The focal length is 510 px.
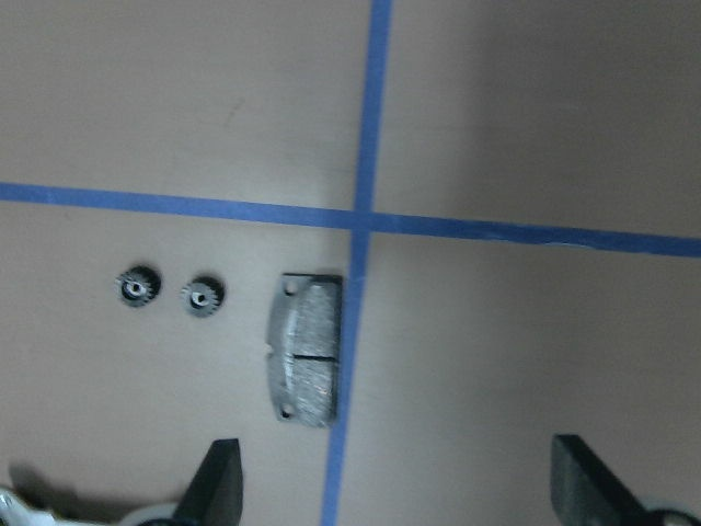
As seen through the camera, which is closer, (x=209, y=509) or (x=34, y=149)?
(x=209, y=509)

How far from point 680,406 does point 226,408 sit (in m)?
0.26

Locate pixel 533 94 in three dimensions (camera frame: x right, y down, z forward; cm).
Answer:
(8.7, -8.2, 24.4)

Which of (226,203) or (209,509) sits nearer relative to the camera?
(209,509)

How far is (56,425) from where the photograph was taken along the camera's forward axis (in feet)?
1.02

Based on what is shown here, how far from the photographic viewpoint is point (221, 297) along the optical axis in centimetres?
28.1

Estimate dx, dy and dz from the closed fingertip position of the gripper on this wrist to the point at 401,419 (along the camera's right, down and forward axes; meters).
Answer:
(0.015, 0.031, 0.132)

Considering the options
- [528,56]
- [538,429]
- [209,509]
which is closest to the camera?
[209,509]

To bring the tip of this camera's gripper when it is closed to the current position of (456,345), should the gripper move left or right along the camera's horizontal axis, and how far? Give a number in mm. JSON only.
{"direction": "right", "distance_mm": 44}

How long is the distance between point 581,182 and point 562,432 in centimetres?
14.0

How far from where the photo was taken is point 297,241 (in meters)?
0.27

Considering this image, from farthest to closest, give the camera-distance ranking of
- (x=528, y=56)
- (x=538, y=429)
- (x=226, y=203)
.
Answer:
(x=538, y=429) → (x=226, y=203) → (x=528, y=56)

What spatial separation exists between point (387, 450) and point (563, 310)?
0.420ft

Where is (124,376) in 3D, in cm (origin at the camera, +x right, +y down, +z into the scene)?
(-13.4, 6.5, 29.8)

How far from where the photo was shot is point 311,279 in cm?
26.9

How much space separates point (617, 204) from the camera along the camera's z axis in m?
0.25

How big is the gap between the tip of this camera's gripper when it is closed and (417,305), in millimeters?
121

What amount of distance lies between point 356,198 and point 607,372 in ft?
0.54

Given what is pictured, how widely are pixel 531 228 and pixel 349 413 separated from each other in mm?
144

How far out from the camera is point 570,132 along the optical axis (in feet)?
0.81

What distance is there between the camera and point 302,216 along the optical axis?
0.27 m

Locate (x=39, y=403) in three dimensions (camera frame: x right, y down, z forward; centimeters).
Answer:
(-19.0, 8.4, 30.7)

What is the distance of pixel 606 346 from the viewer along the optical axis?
27.2 cm

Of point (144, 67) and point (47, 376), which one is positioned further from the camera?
point (47, 376)

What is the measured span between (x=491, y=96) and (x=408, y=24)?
0.172 feet

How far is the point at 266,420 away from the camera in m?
0.30

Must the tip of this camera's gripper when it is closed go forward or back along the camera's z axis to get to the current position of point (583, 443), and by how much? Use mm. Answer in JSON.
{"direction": "back", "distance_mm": 25}
